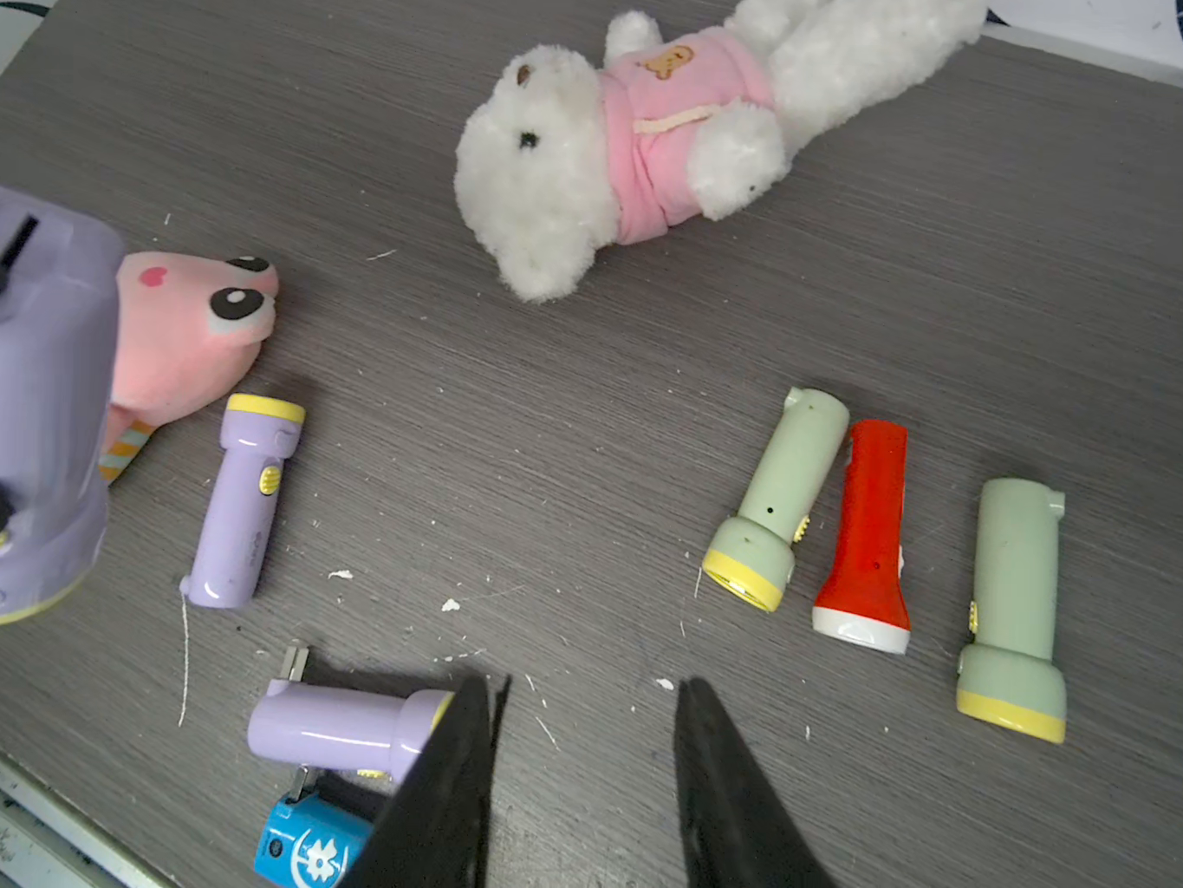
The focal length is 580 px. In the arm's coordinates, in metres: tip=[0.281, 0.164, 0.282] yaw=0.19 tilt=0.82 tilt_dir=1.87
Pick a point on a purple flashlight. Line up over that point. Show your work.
Purple flashlight: pixel (260, 423)
Going straight down, the gripper lands at: (652, 630)
Offset right in the image ≈ -0.240 m
Offset up in the image ≈ 0.111 m
Image right, in the arm's axes = (cos(yaw), sin(yaw)) = (cos(0.19), sin(0.19)) = (0.982, 0.189)
Image up, in the arm's axes = (-sin(yaw), cos(yaw)) = (-0.189, 0.982)
Move = offset right × image right + offset up × image up = -0.240 × (0.982, 0.189) + 0.111 × (-0.189, 0.982) = (-0.257, 0.064) m
New position = tip + move = (0.281, 0.164) + (-0.257, 0.064) = (0.024, 0.228) m
Distance to move = √((-0.257)² + 0.064²) = 0.265 m
Lined up before the move (within 0.02 m)? 0.265 ≥ 0.02, so no
